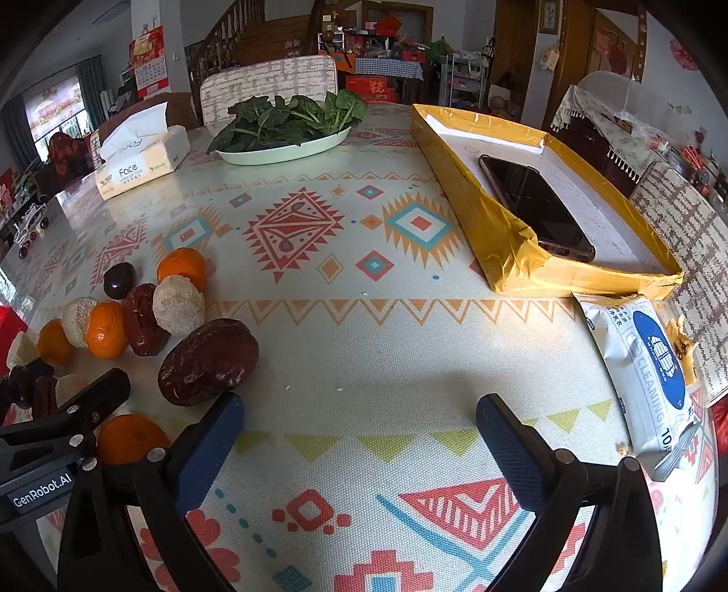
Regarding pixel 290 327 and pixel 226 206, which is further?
pixel 226 206

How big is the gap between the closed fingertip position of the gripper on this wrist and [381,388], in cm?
1.3

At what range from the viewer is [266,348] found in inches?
5.21

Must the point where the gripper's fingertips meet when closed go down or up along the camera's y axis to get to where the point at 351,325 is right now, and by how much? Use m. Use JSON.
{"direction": "up", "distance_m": 0.031}

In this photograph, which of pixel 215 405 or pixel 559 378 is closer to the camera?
pixel 215 405

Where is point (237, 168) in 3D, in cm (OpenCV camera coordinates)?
(-13.9, -16.6, 26.4)

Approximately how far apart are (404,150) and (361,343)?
0.259m

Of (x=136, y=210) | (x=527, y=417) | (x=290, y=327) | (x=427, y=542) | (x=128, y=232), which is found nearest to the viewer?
(x=427, y=542)

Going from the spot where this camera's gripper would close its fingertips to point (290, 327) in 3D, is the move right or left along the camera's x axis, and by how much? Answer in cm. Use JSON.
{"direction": "left", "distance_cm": 3.7}

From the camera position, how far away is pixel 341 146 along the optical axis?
0.288 metres

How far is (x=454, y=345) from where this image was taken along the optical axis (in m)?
0.133

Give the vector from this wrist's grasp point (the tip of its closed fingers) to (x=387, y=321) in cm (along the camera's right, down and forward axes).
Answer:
(1.3, -3.3, 1.2)

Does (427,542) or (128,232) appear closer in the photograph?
(427,542)

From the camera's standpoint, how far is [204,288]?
156 mm

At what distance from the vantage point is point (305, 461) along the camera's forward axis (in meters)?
0.101

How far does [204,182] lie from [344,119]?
0.167 metres

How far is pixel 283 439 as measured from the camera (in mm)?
106

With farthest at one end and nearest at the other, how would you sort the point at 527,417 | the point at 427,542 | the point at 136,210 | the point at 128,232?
the point at 136,210 > the point at 128,232 > the point at 527,417 > the point at 427,542

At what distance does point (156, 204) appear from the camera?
0.765 ft

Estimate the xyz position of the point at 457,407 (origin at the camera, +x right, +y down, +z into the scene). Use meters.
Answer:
(0.043, 0.041, 0.114)

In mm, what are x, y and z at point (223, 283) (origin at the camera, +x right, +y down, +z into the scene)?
(-84, -19, 158)

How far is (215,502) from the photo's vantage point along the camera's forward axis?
8.7cm

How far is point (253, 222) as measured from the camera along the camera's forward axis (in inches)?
7.68

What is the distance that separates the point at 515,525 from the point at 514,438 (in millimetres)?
51

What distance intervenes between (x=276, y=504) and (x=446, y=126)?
1.433 feet

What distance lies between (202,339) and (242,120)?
284mm

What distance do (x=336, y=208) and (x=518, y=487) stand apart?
206mm
